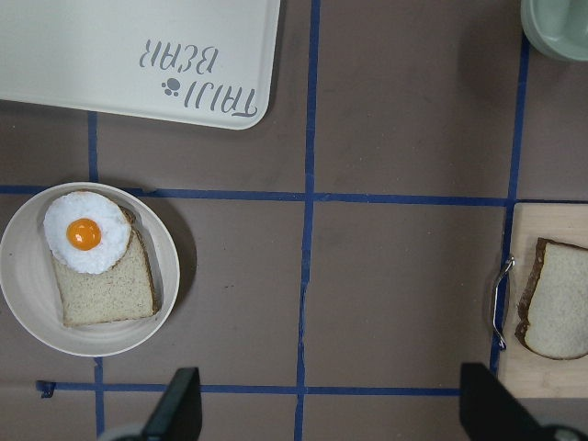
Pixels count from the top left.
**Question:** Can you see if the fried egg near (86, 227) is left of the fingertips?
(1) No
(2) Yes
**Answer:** 2

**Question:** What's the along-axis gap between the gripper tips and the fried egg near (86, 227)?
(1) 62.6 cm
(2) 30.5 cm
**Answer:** 2

